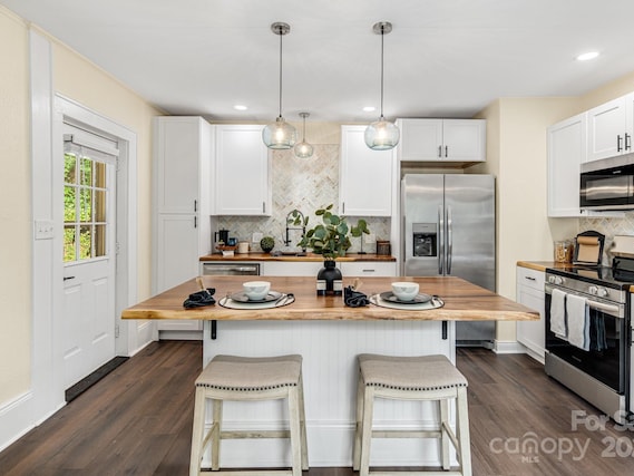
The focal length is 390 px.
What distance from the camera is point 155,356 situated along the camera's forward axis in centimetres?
377

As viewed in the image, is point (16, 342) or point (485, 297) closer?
point (485, 297)

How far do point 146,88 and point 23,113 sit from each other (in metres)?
1.41

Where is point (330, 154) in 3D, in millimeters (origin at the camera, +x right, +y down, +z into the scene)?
(168, -1026, 4731)

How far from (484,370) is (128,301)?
333 centimetres

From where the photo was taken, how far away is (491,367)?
342cm

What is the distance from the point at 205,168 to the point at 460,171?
3.06 metres

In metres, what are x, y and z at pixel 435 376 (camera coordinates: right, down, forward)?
(0.53, 0.62, 1.71)

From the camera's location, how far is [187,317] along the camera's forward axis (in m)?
1.66

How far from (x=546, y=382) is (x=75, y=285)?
12.6 ft

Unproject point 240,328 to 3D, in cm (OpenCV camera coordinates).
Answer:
(-40, 47, 204)

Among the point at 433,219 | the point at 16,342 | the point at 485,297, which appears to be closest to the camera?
the point at 485,297

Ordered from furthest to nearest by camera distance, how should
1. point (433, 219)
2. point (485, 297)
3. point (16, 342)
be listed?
point (433, 219), point (16, 342), point (485, 297)

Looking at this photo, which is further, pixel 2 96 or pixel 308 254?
pixel 308 254

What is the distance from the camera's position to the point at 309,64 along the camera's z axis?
3.06 metres

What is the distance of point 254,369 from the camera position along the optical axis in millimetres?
1762

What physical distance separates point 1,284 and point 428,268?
3.36 meters

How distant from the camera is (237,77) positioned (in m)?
3.36

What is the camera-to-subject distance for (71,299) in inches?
121

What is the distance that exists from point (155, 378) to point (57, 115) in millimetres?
2114

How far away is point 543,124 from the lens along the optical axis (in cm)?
377

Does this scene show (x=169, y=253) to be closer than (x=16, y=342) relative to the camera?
No

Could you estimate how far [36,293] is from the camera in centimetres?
249
